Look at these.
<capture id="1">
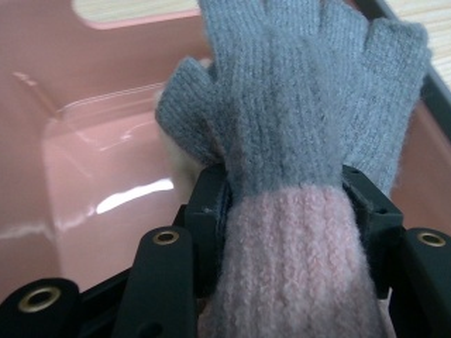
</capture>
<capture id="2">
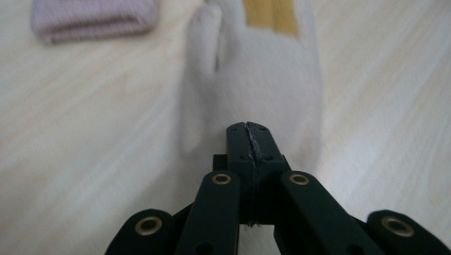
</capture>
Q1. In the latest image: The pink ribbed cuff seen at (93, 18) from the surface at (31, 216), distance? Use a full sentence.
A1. In the real scene, the pink ribbed cuff seen at (93, 18) and the surface at (31, 216) are separated by 0.117 m, point to point.

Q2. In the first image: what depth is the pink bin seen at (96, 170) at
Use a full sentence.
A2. By my estimate, the pink bin seen at (96, 170) is 0.191 m from the camera.

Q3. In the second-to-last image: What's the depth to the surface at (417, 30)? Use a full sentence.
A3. The depth at the surface at (417, 30) is 0.113 m.

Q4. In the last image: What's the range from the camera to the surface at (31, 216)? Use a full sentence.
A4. The camera sees the surface at (31, 216) at a depth of 0.118 m.

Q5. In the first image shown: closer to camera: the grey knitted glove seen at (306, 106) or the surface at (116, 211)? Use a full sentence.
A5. Measured from the camera, the closer of the grey knitted glove seen at (306, 106) and the surface at (116, 211) is the grey knitted glove seen at (306, 106).

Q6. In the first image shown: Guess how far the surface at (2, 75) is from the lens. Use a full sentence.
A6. The picture puts the surface at (2, 75) at a depth of 0.162 m.

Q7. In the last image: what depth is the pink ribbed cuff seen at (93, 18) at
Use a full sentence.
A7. Relative to the camera, the pink ribbed cuff seen at (93, 18) sits at a depth of 0.141 m.

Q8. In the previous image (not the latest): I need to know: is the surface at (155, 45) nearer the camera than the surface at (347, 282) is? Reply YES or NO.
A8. NO.

